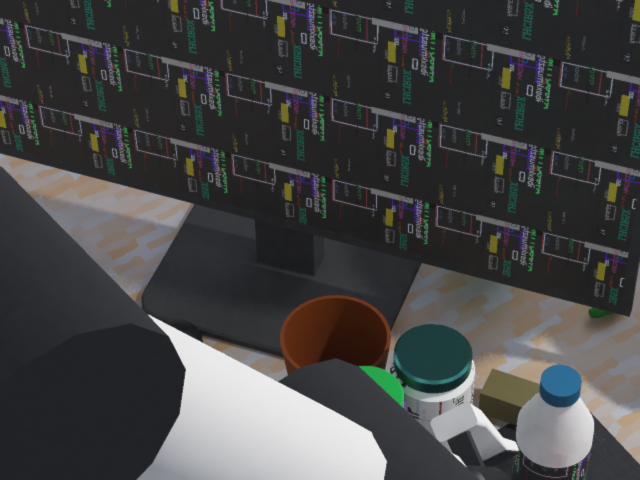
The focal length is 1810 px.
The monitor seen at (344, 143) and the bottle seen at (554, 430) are 0.30 metres apart.
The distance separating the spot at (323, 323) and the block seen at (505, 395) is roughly 0.16 metres.
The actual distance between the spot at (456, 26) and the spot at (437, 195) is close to 0.18 metres.
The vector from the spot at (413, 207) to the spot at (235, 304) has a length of 0.20 metres.
